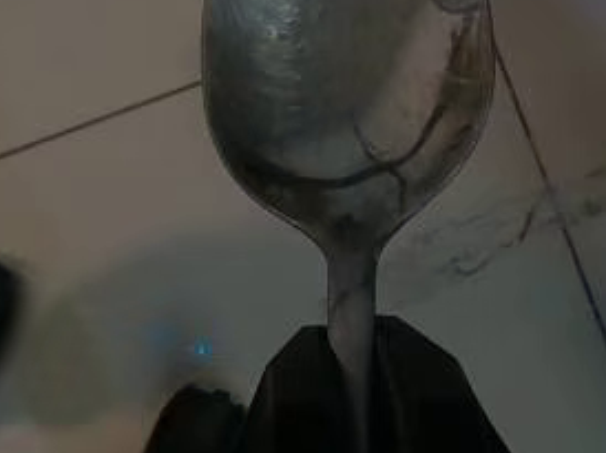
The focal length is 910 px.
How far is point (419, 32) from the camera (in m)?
0.114
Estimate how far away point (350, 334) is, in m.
0.098
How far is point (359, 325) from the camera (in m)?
0.100
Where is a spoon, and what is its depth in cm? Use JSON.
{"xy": [348, 49], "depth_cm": 11.7}
